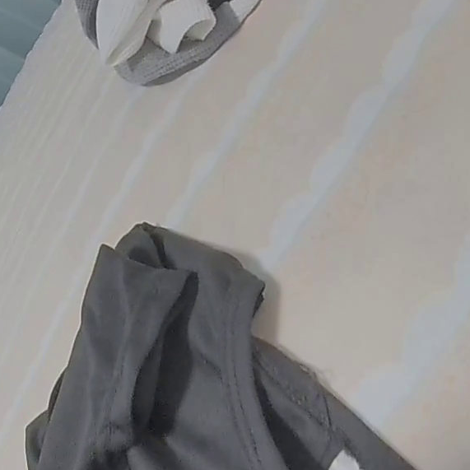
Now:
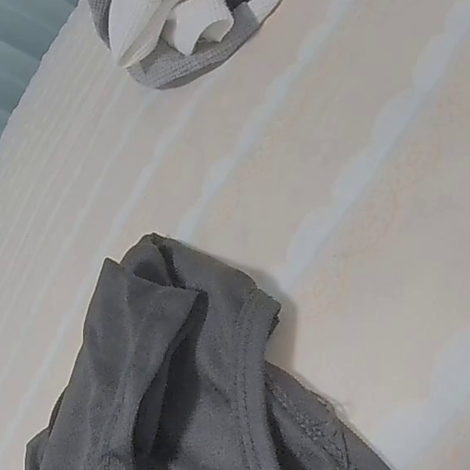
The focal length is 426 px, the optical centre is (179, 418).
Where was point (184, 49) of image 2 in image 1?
[169, 48]
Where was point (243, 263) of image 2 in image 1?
[229, 247]
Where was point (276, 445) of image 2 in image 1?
[265, 410]
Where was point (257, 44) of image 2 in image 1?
[238, 41]
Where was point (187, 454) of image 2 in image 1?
[182, 425]
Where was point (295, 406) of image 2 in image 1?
[281, 374]
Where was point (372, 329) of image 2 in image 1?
[348, 302]
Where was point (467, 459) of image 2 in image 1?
[437, 413]
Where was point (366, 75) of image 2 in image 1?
[341, 70]
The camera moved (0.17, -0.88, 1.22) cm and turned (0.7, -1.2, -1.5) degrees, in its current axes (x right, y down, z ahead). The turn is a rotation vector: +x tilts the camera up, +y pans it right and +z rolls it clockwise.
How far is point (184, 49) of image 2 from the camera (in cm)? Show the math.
Match in image 1: (169, 48)
Lens distortion: too large to triangulate
Depth: about 21.4 cm
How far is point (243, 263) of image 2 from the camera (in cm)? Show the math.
Match in image 1: (229, 247)
Lens distortion: too large to triangulate
Depth: about 17.6 cm
